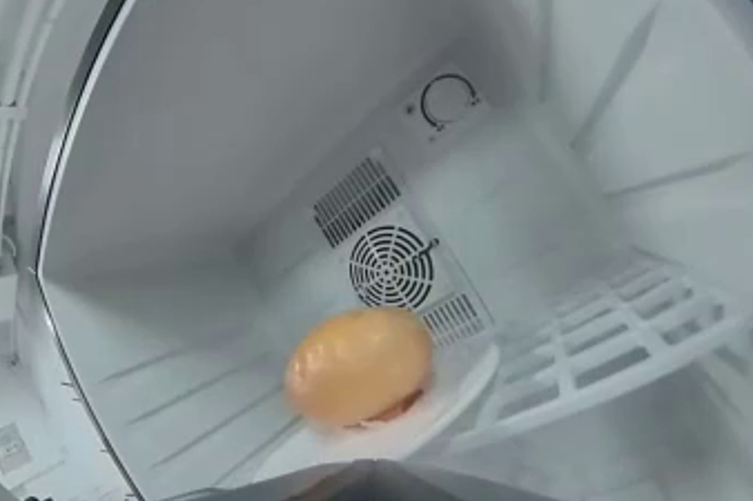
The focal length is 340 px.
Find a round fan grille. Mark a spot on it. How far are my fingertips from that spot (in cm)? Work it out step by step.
Where the fingertips would meet: pixel (358, 453), depth: about 10.7 cm
Round fan grille: pixel (390, 261), depth: about 30.1 cm
Forward = object depth - fingertip depth = 30.1 - 10.7 = 19.4 cm
Right of the fingertips: about 1.7 cm
Down from the fingertips: about -8.3 cm
Straight-line distance = sqrt(forward^2 + right^2 + down^2) = sqrt(19.4^2 + 1.7^2 + (-8.3)^2) = 21.2 cm
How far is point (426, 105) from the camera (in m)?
0.258
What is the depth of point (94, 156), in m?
0.161
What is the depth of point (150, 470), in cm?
21.7
